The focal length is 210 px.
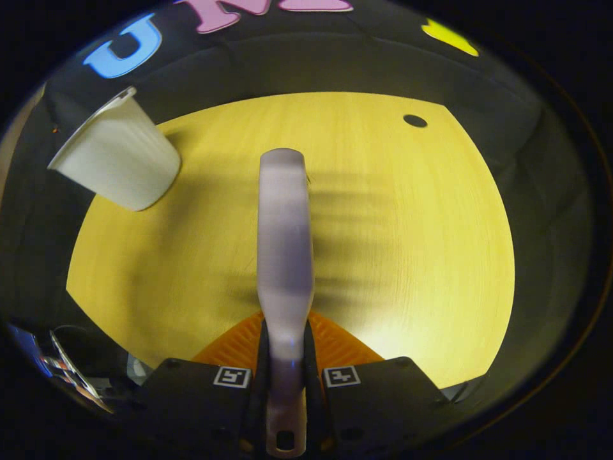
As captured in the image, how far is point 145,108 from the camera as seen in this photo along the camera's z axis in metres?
0.343

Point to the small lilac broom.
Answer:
(285, 237)

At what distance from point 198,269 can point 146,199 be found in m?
0.194

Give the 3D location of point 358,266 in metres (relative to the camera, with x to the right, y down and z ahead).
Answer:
(0.061, 0.047, 0.229)

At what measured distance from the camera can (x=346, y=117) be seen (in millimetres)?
327

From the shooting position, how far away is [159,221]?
0.288m

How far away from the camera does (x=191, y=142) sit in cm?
35.9

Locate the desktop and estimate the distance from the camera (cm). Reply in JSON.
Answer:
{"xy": [395, 242], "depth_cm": 23.5}

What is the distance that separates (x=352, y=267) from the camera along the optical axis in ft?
0.752

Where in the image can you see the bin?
(117, 160)

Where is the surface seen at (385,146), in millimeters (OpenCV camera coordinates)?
(131, -151, 288)

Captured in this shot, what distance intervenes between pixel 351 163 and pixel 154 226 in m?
0.348

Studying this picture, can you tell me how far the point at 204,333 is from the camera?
0.697ft

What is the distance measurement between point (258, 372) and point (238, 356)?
0.053 ft

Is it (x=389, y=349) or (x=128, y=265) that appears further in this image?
(x=128, y=265)

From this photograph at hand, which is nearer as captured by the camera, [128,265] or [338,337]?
[338,337]

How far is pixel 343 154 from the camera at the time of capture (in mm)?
293

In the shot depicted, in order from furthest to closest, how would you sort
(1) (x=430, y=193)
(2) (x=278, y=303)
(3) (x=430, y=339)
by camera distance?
(1) (x=430, y=193) → (3) (x=430, y=339) → (2) (x=278, y=303)

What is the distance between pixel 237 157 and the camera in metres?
0.316

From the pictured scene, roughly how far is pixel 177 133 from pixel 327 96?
38.0cm
